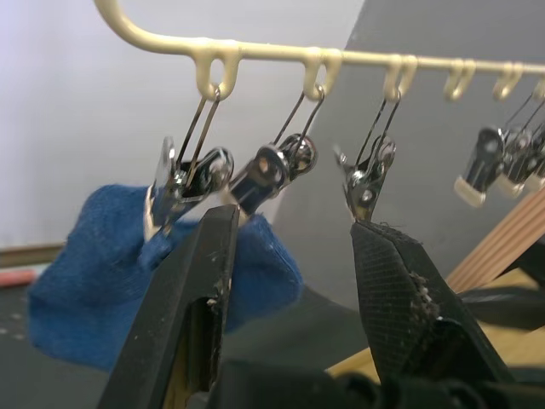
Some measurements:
Q1. Relative to the camera, is the blue sock at (94,282) nearer than the spot at pixel (378,323)? Answer yes or no.
A1. no

Q2. What distance separates the spot at pixel (170,268) from the camera (metres)? Roughly is fine. Reply in plain English.
A2. Relative to the camera, the spot at pixel (170,268) sits at a depth of 0.07 metres.

Q3. Estimate how far from the lens the spot at pixel (277,257) is. Give it in metres. Roughly is fine. Reply in plain English.
A3. The distance between the lens and the spot at pixel (277,257) is 0.10 metres.

Q4. When you look at this photo, can you tell me which of the two, the spot at pixel (26,238) or the spot at pixel (226,266), is positioned farther away from the camera that took it? Reply in plain English.
A4. Of the spot at pixel (26,238) and the spot at pixel (226,266), the one sitting further away is the spot at pixel (26,238).

Q5. So which is further, the spot at pixel (181,267) or the spot at pixel (379,43)? Reply in plain English.
A5. For the spot at pixel (181,267) versus the spot at pixel (379,43), the deeper object is the spot at pixel (379,43).

Q6. How far is it from the spot at pixel (226,266) over to the blue sock at (94,282) (metres)? Roughly is fine. Reply in plain English.
A6. The distance of the spot at pixel (226,266) from the blue sock at (94,282) is about 0.07 metres.

